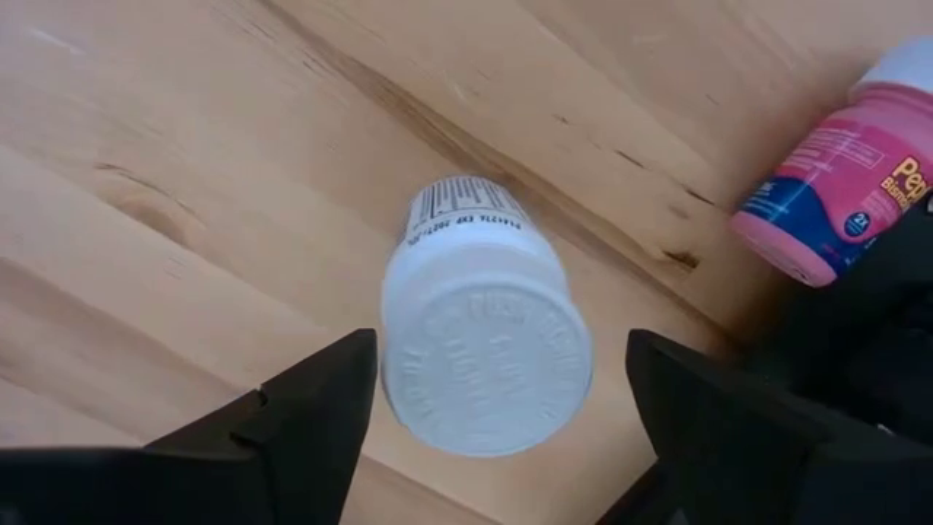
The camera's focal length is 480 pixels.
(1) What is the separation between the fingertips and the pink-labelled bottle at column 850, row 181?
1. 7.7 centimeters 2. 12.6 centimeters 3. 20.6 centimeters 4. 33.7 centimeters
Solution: 2. 12.6 centimeters
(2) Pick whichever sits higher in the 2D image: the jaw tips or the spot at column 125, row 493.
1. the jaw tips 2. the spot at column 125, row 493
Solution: 1. the jaw tips
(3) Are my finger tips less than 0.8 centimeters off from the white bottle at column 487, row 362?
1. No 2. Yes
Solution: 1. No
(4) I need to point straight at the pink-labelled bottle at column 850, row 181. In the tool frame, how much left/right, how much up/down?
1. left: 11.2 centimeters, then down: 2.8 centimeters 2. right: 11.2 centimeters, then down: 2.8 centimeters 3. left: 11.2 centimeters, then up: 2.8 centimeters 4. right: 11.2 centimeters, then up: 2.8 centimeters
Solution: 4. right: 11.2 centimeters, then up: 2.8 centimeters
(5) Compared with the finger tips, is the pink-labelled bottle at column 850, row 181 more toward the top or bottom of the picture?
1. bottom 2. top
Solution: 2. top
